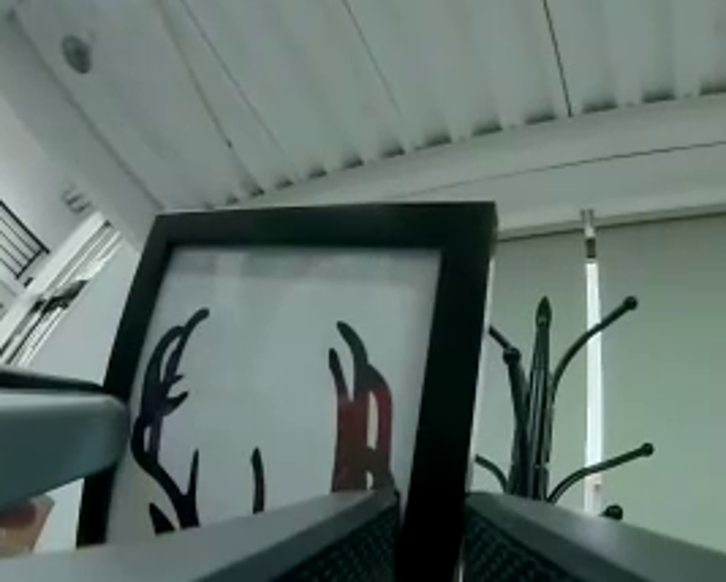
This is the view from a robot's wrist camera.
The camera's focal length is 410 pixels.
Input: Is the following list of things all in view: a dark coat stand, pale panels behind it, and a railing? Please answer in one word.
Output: Yes
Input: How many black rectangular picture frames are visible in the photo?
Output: One frame
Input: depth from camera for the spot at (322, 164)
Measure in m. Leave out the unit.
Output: 2.12
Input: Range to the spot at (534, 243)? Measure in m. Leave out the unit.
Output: 1.51
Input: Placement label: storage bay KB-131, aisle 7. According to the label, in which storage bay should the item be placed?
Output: The item should be placed in storage bay KB-131.
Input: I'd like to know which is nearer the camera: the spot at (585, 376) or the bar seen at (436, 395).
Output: bar seen at (436, 395)
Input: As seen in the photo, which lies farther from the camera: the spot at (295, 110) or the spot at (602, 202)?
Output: spot at (295, 110)
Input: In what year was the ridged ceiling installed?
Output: Cannot tell from the photo
